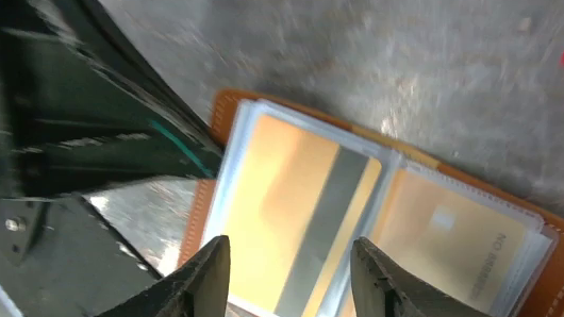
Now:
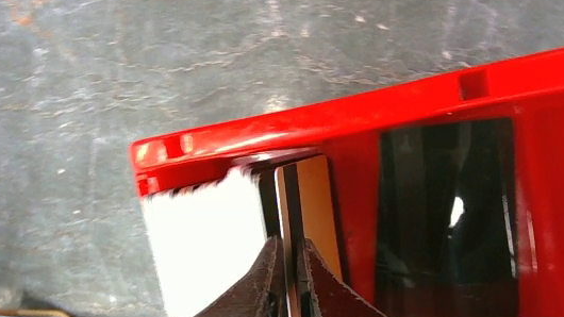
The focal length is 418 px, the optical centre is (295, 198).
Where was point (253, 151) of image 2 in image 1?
moved
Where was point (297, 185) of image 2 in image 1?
moved
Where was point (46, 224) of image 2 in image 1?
[444, 41]
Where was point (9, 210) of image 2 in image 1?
[377, 12]
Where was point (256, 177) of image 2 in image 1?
moved
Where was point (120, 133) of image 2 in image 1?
out of view
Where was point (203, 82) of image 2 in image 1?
out of view
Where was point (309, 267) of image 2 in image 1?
on the gripper
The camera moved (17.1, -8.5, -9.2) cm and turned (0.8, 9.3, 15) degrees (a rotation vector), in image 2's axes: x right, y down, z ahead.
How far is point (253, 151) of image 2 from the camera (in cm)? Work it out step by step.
In image 1: it moved, so can't triangulate
Depth by eye ≈ 12.8 cm
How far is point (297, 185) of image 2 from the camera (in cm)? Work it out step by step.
In image 1: it moved, so can't triangulate
Depth by eye ≈ 16.2 cm
